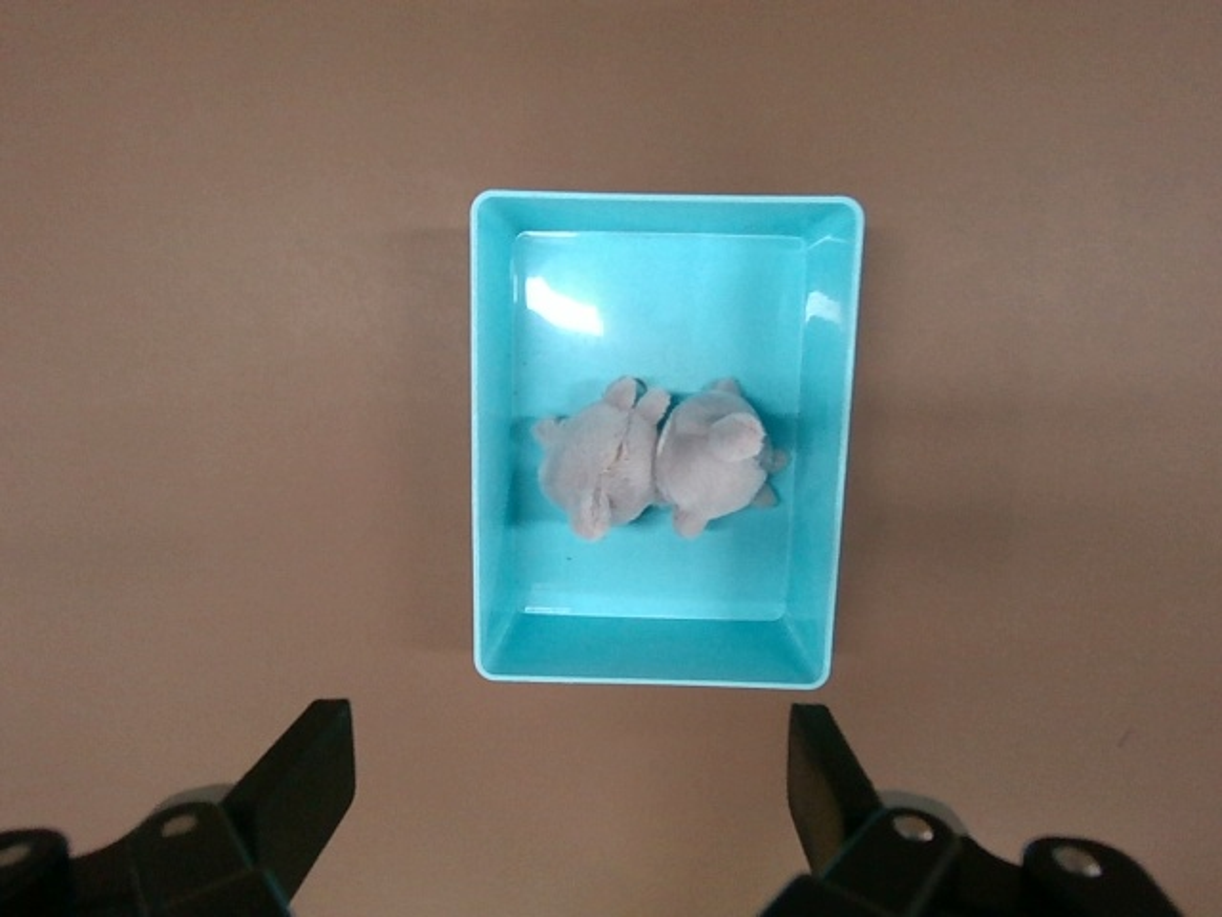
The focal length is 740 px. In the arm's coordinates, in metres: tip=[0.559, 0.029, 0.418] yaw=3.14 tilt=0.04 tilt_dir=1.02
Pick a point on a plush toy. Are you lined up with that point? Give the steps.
Plush toy: pixel (596, 472)
Going straight down, the gripper lands at: (614, 492)
Gap right in the image: about -0.012 m
Gap up in the image: about 0.014 m
Image right, in the arm's axes = (cos(yaw), sin(yaw)) = (cos(3.14), sin(3.14)) = (-1.000, 0.002)
Image up, in the arm's axes = (-sin(yaw), cos(yaw)) = (-0.002, -1.000)
Move = gap right * image right + gap up * image up = -0.012 * (-1.000, 0.002) + 0.014 * (-0.002, -1.000) = (0.012, -0.014) m
Target = tip + move = (0.559, 0.029) + (0.012, -0.014) = (0.571, 0.015) m
Distance to move = sqrt(0.012^2 + (-0.014)^2) = 0.018 m
Lined up (within 0.02 m)? 0.018 < 0.02, so yes
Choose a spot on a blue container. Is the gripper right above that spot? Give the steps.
Blue container: pixel (669, 291)
Going straight down, the gripper lands at: (614, 492)
Gap right in the image: about 0.042 m
Gap up in the image: about 0.142 m
Image right, in the arm's axes = (cos(yaw), sin(yaw)) = (cos(3.14), sin(3.14)) = (-1.000, 0.002)
Image up, in the arm's axes = (-sin(yaw), cos(yaw)) = (-0.002, -1.000)
Move = gap right * image right + gap up * image up = 0.042 * (-1.000, 0.002) + 0.142 * (-0.002, -1.000) = (-0.042, -0.142) m
Target = tip + move = (0.559, 0.029) + (-0.042, -0.142) = (0.517, -0.113) m
Distance to move = sqrt((-0.042)^2 + (-0.142)^2) = 0.148 m
Lined up (within 0.02 m)? 0.148 >= 0.02, so no
